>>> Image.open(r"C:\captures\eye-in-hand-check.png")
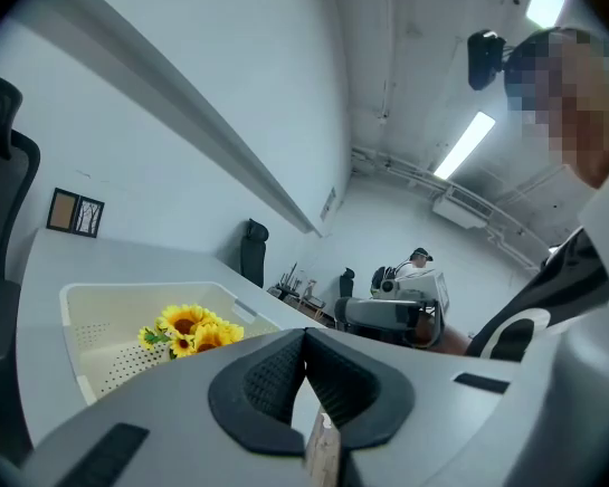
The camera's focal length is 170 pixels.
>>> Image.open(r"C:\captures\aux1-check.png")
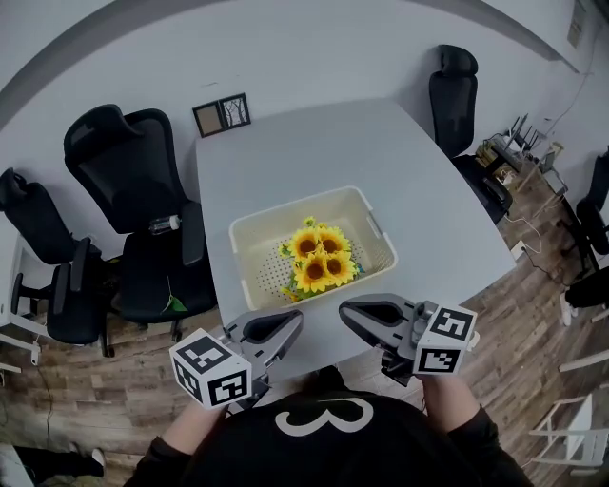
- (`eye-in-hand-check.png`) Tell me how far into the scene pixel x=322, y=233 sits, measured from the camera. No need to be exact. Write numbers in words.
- Three hundred ten centimetres
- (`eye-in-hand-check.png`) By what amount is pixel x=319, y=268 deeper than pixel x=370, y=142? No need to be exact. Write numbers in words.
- Ninety-two centimetres
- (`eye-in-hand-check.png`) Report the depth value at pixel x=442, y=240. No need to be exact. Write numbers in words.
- Two hundred seventy-seven centimetres
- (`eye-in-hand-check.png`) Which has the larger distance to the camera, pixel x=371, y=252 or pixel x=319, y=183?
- Pixel x=371, y=252
